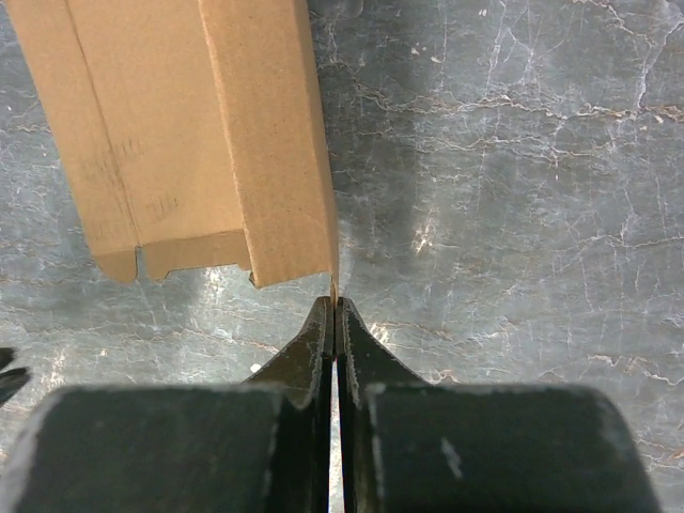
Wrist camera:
The point at column 477, row 249 is how far from the camera?
Options: 6.1 centimeters | 14.3 centimeters | 21.9 centimeters | 9.3 centimeters
21.9 centimeters

Please tell me the depth of the point at column 65, row 32 as seen from the camera.
Options: 9.7 centimeters | 4.9 centimeters | 2.5 centimeters | 19.0 centimeters
19.0 centimeters

Work out which of the point at column 165, row 275 and the point at column 327, row 335 is closer to the camera.
Options: the point at column 327, row 335 | the point at column 165, row 275
the point at column 327, row 335

How far off is the point at column 333, row 253 from whoever took this picture?
Options: 13.2 centimeters | 27.3 centimeters | 6.4 centimeters
13.2 centimeters

At what distance from the camera does the point at column 564, row 86 appear?
Options: 19.5 centimeters | 9.2 centimeters | 13.4 centimeters
19.5 centimeters

Camera-to-point at column 344, row 186 range?
Options: 2.4 centimeters | 5.0 centimeters | 10.4 centimeters | 21.8 centimeters
21.8 centimeters

How far is the point at column 564, row 86 located from the point at column 327, row 335?
Options: 33.5 centimeters | 65.0 centimeters | 17.2 centimeters
17.2 centimeters

